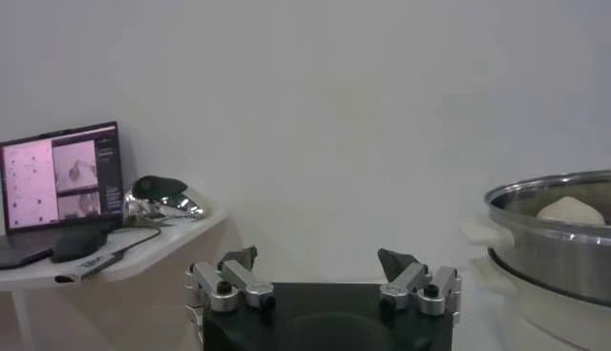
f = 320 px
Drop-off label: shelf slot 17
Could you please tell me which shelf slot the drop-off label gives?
Shelf slot 17
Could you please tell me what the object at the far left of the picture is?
It is an open laptop with its screen turned on.
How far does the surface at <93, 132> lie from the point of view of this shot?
77.1 centimeters
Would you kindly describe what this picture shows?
A robot gripper's two jaws are at the bottom of the view in front of a plain pale wall, with an open laptop and a few other items on a white shelf to the left and a metal and white steamer pot holding a pale, rounded item to the right.
